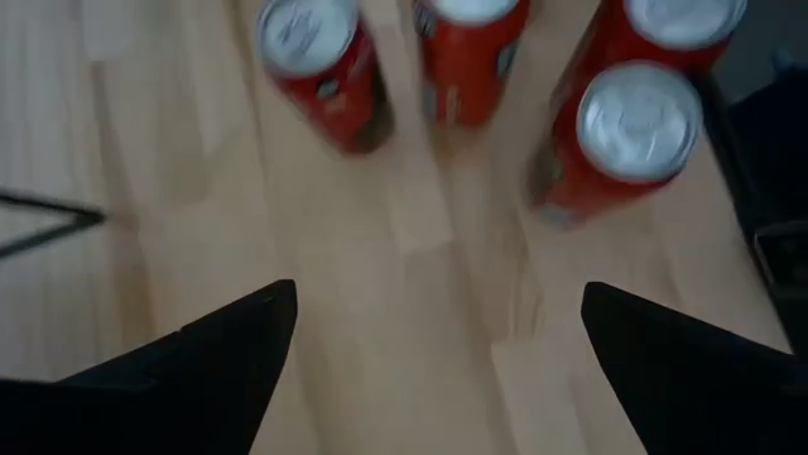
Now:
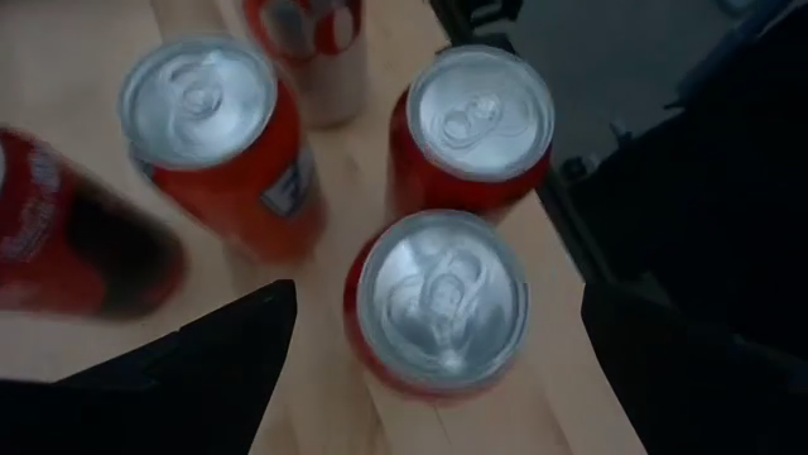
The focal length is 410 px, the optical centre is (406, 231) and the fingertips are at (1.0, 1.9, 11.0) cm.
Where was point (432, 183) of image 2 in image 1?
[629, 49]
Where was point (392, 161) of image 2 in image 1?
[588, 39]
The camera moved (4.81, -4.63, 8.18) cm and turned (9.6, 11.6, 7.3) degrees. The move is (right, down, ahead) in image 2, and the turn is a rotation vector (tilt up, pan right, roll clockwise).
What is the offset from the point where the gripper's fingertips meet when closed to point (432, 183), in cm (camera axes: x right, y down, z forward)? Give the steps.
Same point in image 1: (629, 49)
Lens distortion: small
Without the rotation = (629, 49) rotated by (-9.6, -11.6, -7.3) degrees = (505, 118)
Parallax in x = 505 − 432 = 73 px
Pixels from centre = 505 − 406 = 99 px
Depth = (focal length × move right − pixels from centre × move ahead) ÷ parallax = (410 × 4.81 − 99 × 8.18) ÷ 73 = (1972.1 − 809.82) ÷ 73 = 1162.28 ÷ 73 = 15.9 cm
Right of the camera = (x − centre x) × depth ÷ focal length = (432 − 406) × 15.9 ÷ 410 = 1.0 cm
Down from the camera = (y − centre y) × depth ÷ focal length = (183 − 231) × 15.9 ÷ 410 = -1.9 cm
From the fingertips = (right, down, depth) − fingertips = (1.0, -1.9, 15.9) − (1.0, 1.9, 11.0) = (0.0, -3.8, 4.9) cm
Between the fingers? no
